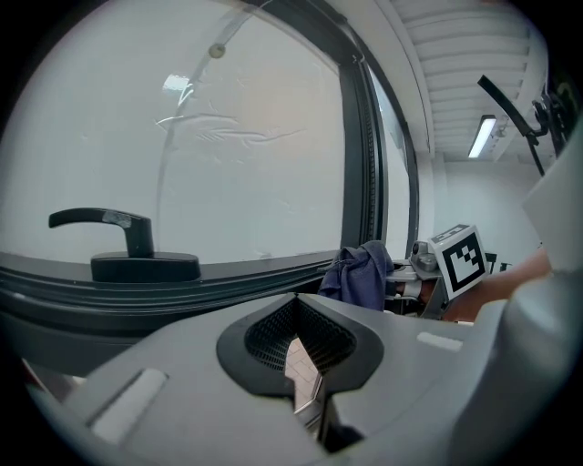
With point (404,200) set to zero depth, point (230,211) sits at -108.6 cm.
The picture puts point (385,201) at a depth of 33.3 cm.
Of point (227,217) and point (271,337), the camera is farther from point (227,217).
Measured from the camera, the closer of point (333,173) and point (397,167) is point (333,173).
